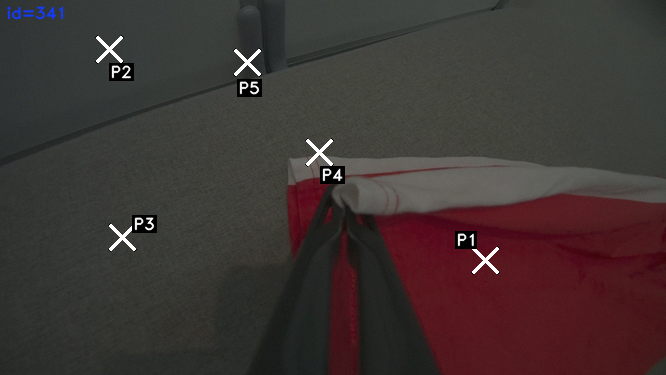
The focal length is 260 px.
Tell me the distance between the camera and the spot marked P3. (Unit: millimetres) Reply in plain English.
The distance from the camera to the spot marked P3 is 133 millimetres.
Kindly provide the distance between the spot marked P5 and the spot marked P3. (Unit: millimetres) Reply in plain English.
The spot marked P3 lies at a distance from the spot marked P5 of about 372 millimetres.
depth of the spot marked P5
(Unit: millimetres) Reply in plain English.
The spot marked P5 appears at a camera distance of 426 millimetres.
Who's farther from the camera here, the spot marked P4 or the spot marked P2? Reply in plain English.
Of the spot marked P4 and the spot marked P2, the more distant from the viewpoint is the spot marked P2.
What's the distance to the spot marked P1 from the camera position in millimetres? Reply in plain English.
Along the camera's viewing axis, the spot marked P1 is 165 millimetres out.
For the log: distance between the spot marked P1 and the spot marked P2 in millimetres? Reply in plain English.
The segment joining the spot marked P1 and the spot marked P2 has a length of 489 millimetres.
